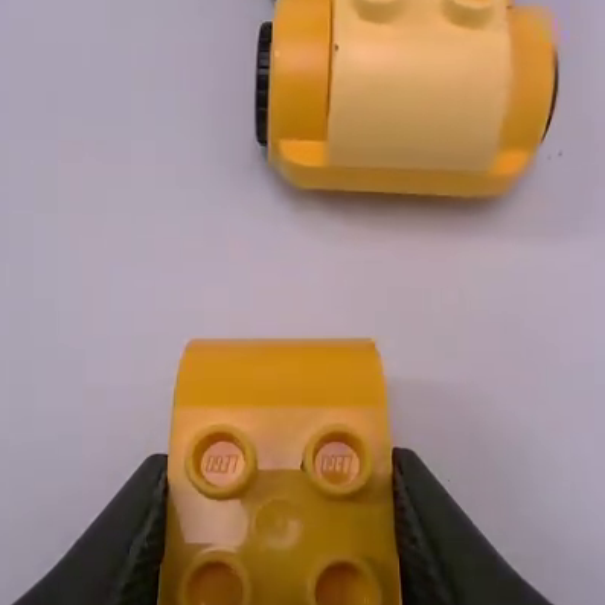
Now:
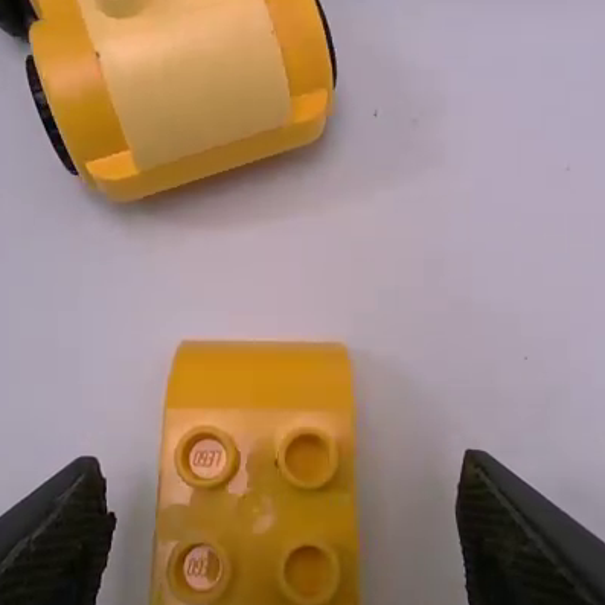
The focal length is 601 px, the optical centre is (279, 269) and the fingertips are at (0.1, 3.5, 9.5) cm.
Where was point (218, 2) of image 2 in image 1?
[466, 38]
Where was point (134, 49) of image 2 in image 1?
[372, 54]
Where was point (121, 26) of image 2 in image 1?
[366, 28]
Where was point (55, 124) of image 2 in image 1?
[267, 93]
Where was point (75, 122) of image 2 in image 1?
[286, 99]
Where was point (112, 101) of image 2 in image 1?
[330, 93]
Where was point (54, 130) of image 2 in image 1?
[263, 97]
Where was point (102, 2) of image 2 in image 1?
[358, 0]
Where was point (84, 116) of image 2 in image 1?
[297, 97]
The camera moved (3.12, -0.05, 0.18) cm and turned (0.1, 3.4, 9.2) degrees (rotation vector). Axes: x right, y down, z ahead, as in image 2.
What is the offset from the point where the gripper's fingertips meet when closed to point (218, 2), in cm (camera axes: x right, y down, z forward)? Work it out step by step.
In image 1: (466, 38)
Lens distortion: small
Without the rotation = (466, 38) rotated by (-0.1, -3.4, -9.2) degrees = (389, 19)
Shift in x = 389 - 218 = 171 px
Pixels from centre = 389 - 279 = 110 px
Depth = (focal length · move right - pixels from centre · move ahead) / shift = (601 · 3.12 - 110 · 0.18) / 171 = (1875.12 - 19.8) / 171 = 1855.32 / 171 = 10.8 cm
Right of the camera = (x - centre x) · depth / focal length = (218 - 279) · 10.8 / 601 = -1.1 cm
Down from the camera = (y - centre y) · depth / focal length = (2 - 269) · 10.8 / 601 = -4.8 cm
Offset = (right, down, depth) - fingertips = (-1.1, -4.8, 10.8) - (0.1, 3.5, 9.5) = (-1.2, -8.3, 1.3) cm
If I closed now, would that point be between the fingertips? no
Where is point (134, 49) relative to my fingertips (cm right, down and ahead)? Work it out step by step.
In image 1: (372, 54)
Lens distortion: small
Without the rotation = (372, 54) rotated by (-0.1, -3.4, -9.2) degrees = (301, 47)
Shift in x = 301 - 134 = 167 px
Pixels from centre = 301 - 279 = 22 px
Depth = (focal length · move right - pixels from centre · move ahead) / shift = (601 · 3.12 - 22 · 0.18) / 167 = (1875.12 - 3.96) / 167 = 1871.16 / 167 = 11.2 cm
Right of the camera = (x - centre x) · depth / focal length = (134 - 279) · 11.2 / 601 = -2.7 cm
Down from the camera = (y - centre y) · depth / focal length = (49 - 269) · 11.2 / 601 = -4.1 cm
Offset = (right, down, depth) - fingertips = (-2.7, -4.1, 11.2) - (0.1, 3.5, 9.5) = (-2.8, -7.6, 1.7) cm
If I closed now, would that point be between the fingertips? no
